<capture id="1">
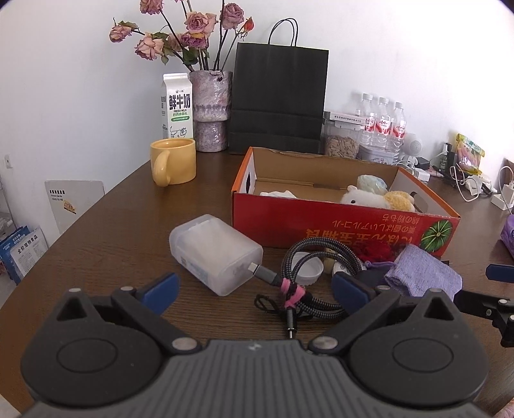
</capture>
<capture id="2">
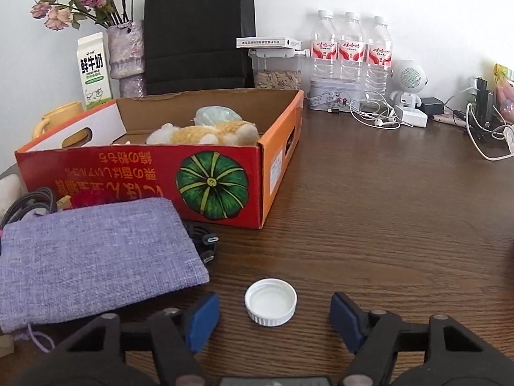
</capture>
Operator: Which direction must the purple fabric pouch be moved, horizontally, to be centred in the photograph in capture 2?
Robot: Right.
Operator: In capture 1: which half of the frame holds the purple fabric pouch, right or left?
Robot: Right.
